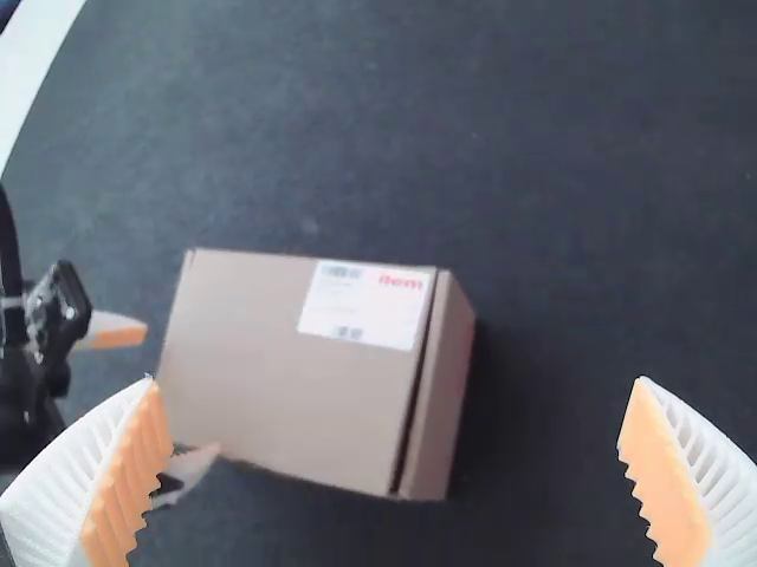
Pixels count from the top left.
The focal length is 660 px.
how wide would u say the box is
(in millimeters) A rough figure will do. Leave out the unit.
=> 125
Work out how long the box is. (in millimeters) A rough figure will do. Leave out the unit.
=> 195
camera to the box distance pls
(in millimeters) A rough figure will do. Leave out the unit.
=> 358
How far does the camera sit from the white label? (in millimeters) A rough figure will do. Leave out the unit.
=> 360
